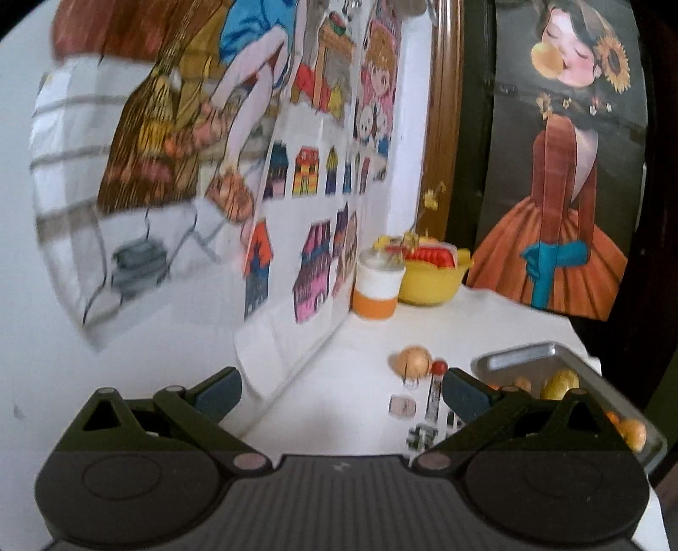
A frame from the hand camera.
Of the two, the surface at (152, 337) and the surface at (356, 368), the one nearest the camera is the surface at (152, 337).
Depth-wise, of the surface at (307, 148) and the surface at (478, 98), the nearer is the surface at (307, 148).
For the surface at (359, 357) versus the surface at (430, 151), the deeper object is the surface at (430, 151).
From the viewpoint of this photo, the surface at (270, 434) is 28.4 centimeters away.
